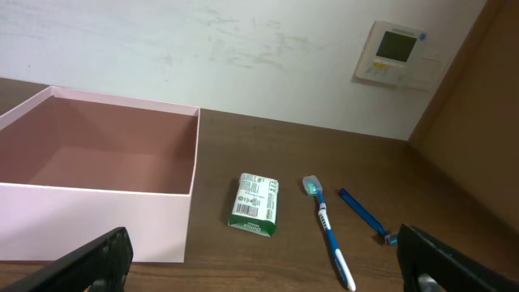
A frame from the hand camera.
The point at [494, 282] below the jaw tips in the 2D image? Yes.
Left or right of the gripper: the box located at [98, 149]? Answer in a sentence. The box located at [98, 149] is positioned to the gripper's left.
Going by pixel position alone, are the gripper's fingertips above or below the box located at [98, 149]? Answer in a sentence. In the image, the gripper's fingertips are below the box located at [98, 149].
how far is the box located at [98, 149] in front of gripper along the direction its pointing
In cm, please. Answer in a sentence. The approach-axis offset between the TCP and the box located at [98, 149] is 28.3 cm.
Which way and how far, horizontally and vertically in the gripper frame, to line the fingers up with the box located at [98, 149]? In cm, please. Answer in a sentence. The alignment correction needed for the box located at [98, 149] in the end effector's frame is 24.2 cm to the left and 9.9 cm down.
